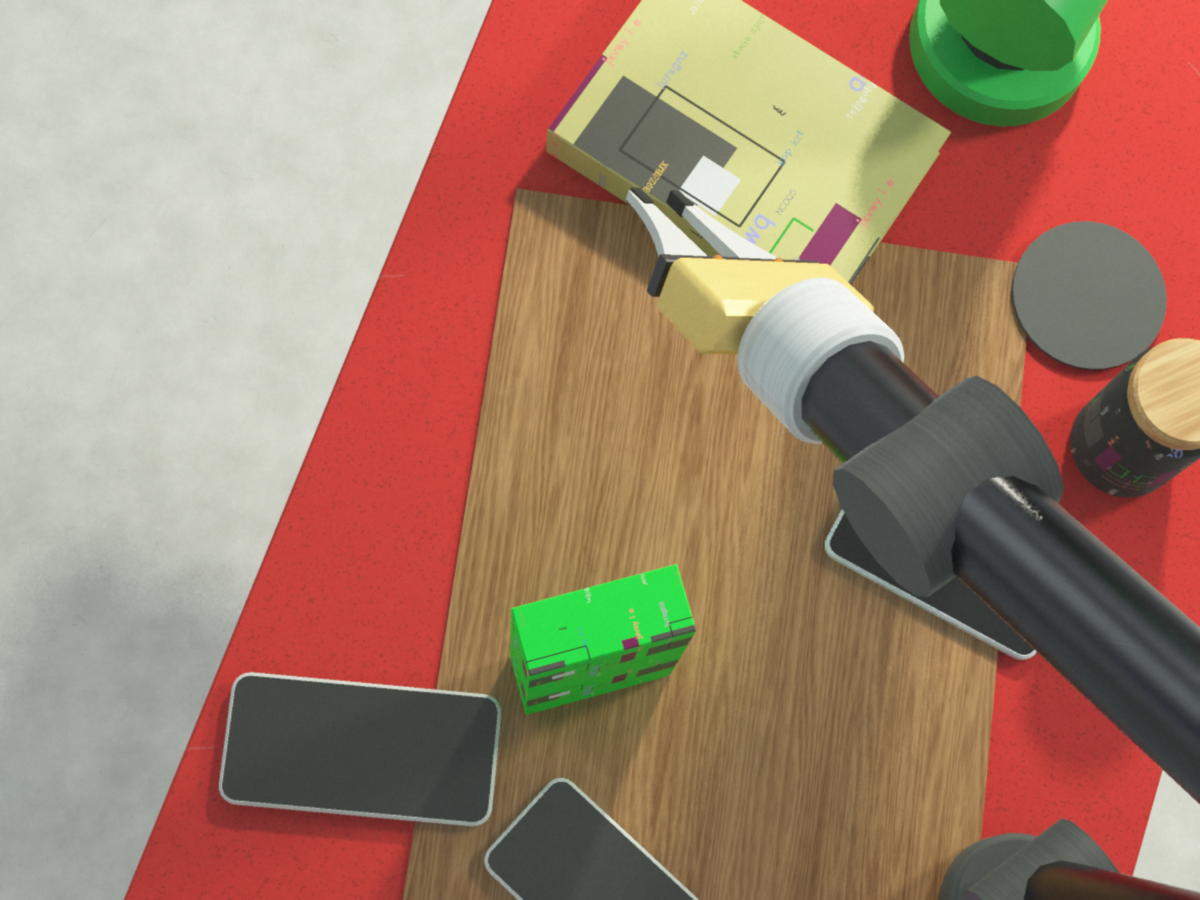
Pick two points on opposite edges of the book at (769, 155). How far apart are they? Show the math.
True size: about 20.9 cm
Opposite edges: (604, 52), (887, 229)
Size in the image = sqrt((887 - 604)^2 + (229 - 52)^2) = 334 px
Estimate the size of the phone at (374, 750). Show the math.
True size: about 15.9 cm
Opposite edges: (225, 736), (496, 762)
Size in the image = sqrt((496 - 225)^2 + (762 - 736)^2) = 272 px
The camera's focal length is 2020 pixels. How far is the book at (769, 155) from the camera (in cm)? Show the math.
Distance from the camera = focal length * true size / size in the image = 2020 * 20.9 / 334 = 126.4 cm
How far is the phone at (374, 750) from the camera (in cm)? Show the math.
Distance from the camera = focal length * true size / size in the image = 2020 * 15.9 / 272 = 118.1 cm
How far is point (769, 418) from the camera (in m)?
1.250
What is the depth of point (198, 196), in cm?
215.7
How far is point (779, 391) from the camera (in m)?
0.833
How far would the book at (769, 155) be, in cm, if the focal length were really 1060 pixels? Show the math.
Distance from the camera = focal length * true size / size in the image = 1060 * 20.9 / 334 = 66.3 cm
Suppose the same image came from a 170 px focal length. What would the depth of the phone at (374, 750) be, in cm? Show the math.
Distance from the camera = focal length * true size / size in the image = 170 * 15.9 / 272 = 9.9 cm
